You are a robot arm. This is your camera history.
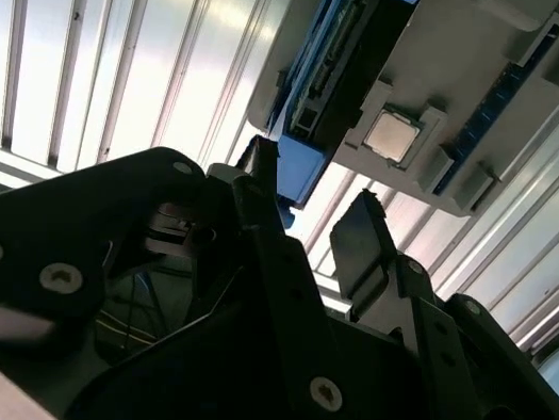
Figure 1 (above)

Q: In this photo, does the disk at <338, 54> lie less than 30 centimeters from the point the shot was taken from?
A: yes
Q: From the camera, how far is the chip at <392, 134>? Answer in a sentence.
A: The camera is 32.1 centimeters from the chip at <392, 134>.
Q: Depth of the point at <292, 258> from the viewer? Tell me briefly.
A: Looks like 8.9 centimeters.
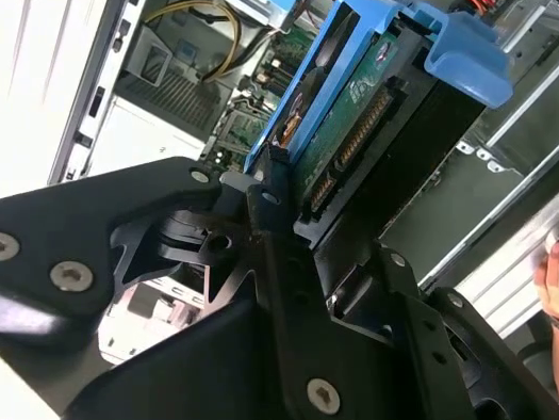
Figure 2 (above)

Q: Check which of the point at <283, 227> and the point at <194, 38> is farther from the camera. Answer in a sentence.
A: The point at <194, 38> is farther.
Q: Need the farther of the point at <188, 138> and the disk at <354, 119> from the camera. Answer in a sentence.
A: That would be the point at <188, 138>.
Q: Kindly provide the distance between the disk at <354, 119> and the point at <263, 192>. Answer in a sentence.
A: The distance is about 3.4 centimeters.
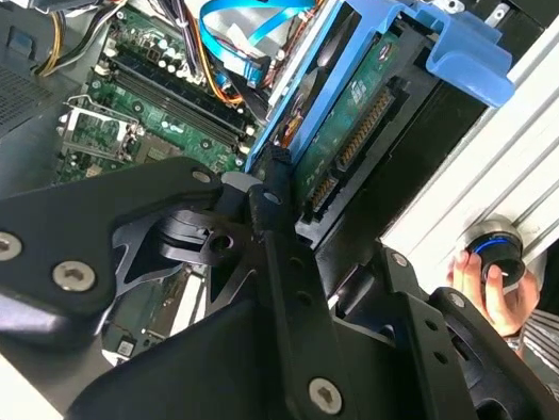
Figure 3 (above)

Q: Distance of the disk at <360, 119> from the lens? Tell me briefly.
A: Estimated at 12.4 centimeters.
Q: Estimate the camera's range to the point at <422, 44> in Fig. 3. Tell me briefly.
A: 11.1 centimeters from the camera.
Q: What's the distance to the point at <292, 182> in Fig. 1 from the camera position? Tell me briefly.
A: Roughly 18.6 centimeters from the viewpoint.
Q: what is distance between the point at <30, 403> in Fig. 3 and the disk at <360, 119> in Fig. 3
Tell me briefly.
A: approx 10.3 centimeters
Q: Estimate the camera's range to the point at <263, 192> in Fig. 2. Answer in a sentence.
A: It's roughly 12.3 centimeters from the lens.
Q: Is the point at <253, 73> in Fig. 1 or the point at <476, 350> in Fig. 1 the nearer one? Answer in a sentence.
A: The closer one is the point at <476, 350> in Fig. 1.
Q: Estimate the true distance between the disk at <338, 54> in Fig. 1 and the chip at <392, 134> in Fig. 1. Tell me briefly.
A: Just about 17.0 centimeters.
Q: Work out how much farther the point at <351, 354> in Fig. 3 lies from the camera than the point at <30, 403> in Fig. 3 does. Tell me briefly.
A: Close to 2.2 centimeters.
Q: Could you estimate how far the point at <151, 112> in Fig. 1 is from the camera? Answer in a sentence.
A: Its depth is about 34.3 centimeters.
